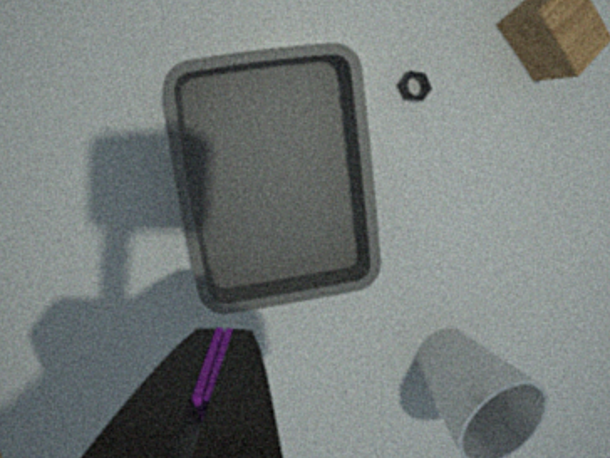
Which has the larger distance to the camera, the block at (555, 31) or point (54, 448)?
Point (54, 448)
i need the depth for the tray at (273, 175)
No need to be exact.
Approx. 26 centimeters
How far does the camera sit from the cup at (470, 385)? No need to be exact.
Approx. 23 centimeters
Which object has the greater depth, point (542, 324) or point (171, 245)?
Point (542, 324)
Estimate the true distance between the cup at (470, 385) and the block at (555, 31). No need to be exact.
Approx. 23 centimeters
Find the distance between the nut at (419, 79) and the camera. No need to be exact.
Approx. 26 centimeters
Is the distance from the camera to point (565, 343) greater than the distance to point (384, 148)?
Yes
Give me the range from the camera to point (490, 215). No need to be exact.
Approx. 29 centimeters
